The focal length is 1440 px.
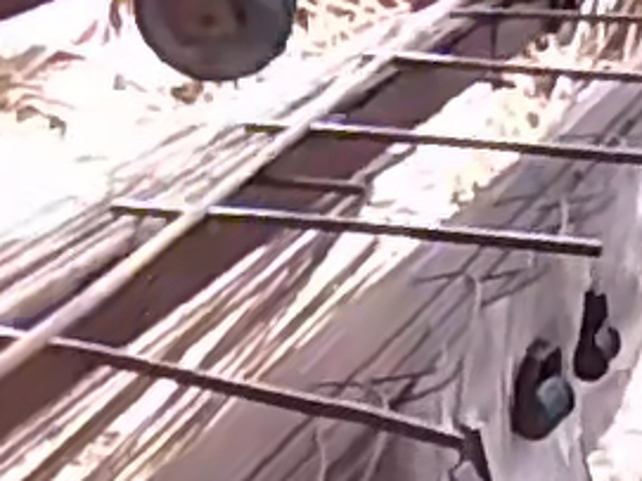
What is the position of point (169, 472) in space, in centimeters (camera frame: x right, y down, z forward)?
(-8.0, 12.3, 78.7)

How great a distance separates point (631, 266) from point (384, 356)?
54.4cm

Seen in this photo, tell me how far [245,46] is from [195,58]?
15mm

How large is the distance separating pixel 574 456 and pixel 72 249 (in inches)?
25.60

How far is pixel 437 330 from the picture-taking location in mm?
1001

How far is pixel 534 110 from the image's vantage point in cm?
136.0

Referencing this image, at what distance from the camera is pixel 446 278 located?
1.03 m

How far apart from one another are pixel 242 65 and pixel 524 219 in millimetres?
788

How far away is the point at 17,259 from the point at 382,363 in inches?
10.21

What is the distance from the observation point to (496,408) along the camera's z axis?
3.770ft

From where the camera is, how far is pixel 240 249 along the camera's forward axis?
922mm

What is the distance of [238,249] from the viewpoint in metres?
0.91

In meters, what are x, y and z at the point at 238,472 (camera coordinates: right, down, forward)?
(-0.045, 0.128, 0.813)

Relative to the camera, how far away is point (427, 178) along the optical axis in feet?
4.78

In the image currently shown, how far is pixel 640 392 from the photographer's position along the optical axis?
2.25 m

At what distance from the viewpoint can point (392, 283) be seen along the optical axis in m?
1.01

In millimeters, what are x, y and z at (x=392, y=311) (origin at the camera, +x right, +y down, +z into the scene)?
(49, 48, 990)
